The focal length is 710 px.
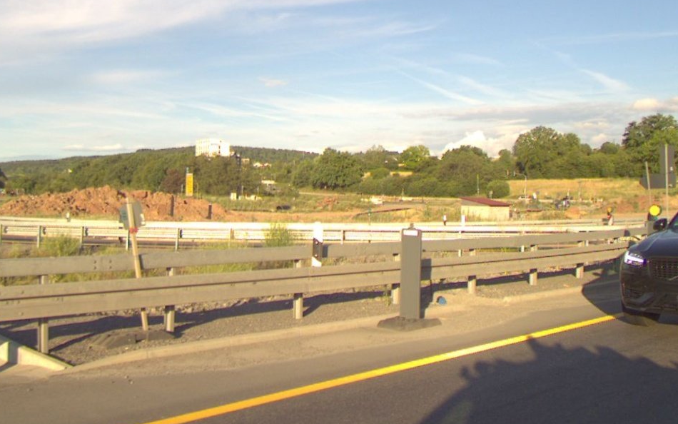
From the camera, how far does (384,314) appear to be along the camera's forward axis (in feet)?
29.9

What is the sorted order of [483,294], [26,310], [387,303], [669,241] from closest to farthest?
1. [26,310]
2. [669,241]
3. [387,303]
4. [483,294]

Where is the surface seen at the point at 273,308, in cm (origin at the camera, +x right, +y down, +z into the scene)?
(-91, 127, 974)

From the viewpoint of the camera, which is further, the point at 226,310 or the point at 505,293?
the point at 505,293

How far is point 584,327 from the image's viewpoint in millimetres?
9042

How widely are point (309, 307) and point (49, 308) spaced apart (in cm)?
422

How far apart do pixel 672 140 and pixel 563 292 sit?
52.0 feet

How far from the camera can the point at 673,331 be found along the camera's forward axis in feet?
29.4

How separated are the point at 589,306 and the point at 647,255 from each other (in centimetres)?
187

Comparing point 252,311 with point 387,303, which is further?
point 387,303

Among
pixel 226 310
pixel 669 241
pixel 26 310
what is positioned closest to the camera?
pixel 26 310

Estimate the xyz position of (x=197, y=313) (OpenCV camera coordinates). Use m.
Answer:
(-1.89, 1.30, 9.23)

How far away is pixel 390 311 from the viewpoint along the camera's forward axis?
30.6ft

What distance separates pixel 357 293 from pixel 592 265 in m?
8.30

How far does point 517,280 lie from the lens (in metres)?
14.0

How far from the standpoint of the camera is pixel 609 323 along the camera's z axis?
9420 mm

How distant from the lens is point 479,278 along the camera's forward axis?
14311 millimetres

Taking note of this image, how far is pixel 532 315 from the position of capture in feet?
32.7

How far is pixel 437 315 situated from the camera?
31.8 feet

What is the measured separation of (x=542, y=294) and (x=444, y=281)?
1737mm

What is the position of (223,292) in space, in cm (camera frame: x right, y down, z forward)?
(-132, 87, 793)

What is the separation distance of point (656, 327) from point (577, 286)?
3.66m
